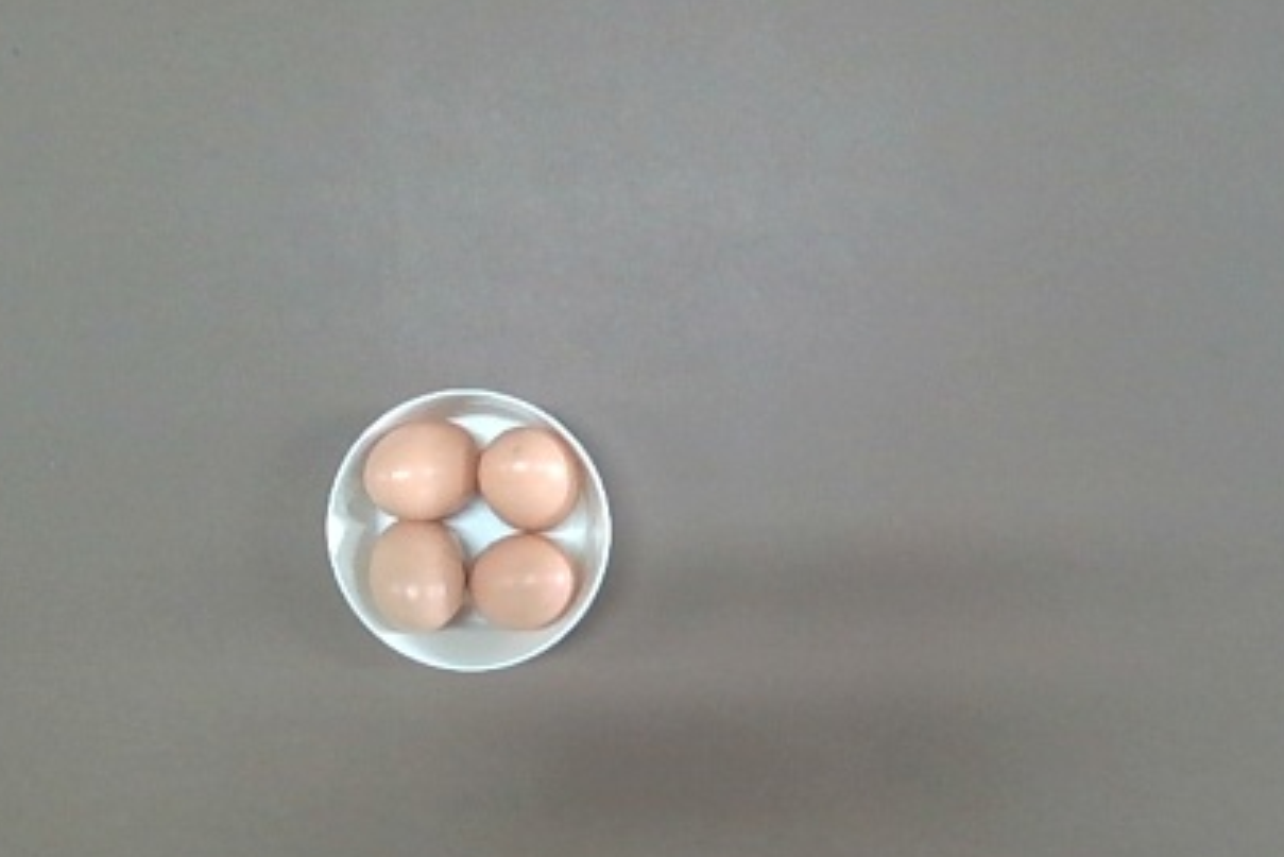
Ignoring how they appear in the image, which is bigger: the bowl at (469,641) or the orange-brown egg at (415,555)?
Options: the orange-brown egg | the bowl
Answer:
the bowl
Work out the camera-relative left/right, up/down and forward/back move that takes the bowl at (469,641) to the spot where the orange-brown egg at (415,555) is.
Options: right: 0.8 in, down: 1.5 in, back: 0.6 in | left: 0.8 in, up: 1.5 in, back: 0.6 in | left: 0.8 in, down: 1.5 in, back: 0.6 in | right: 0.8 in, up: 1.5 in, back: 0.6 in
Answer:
left: 0.8 in, up: 1.5 in, back: 0.6 in
